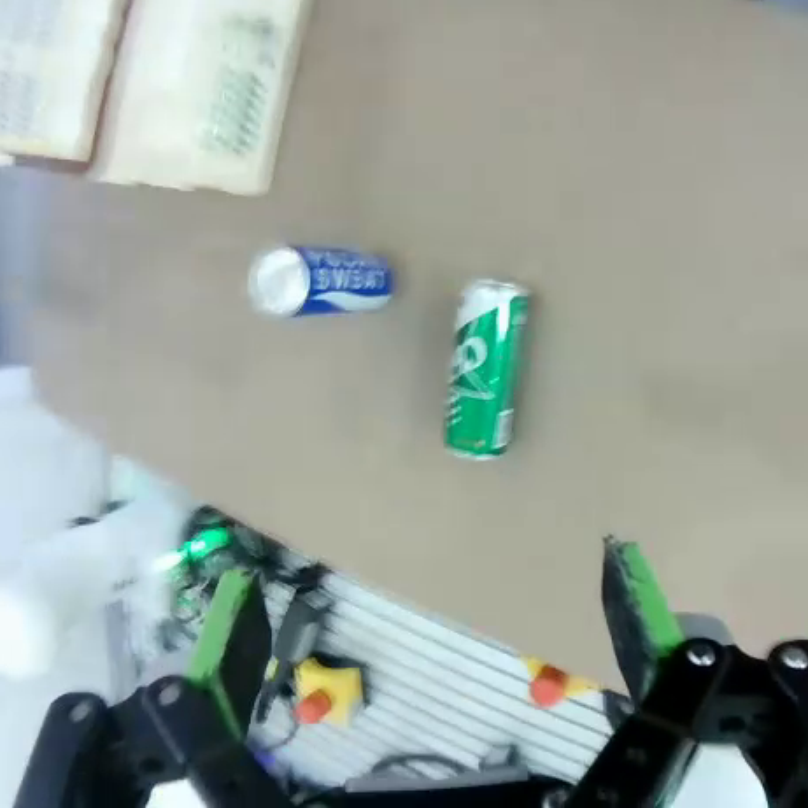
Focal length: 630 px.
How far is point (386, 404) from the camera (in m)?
0.56
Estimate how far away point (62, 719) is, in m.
0.08
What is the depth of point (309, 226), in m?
0.56
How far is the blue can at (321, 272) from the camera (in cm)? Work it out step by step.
Actual size: about 4.8 cm
Edge pixels: (321, 248), (321, 314)
Apparent size = 314 - 248 = 66 px
Depth = focal length * actual size / apparent size = 630 * 4.8 / 66 = 45.8 cm
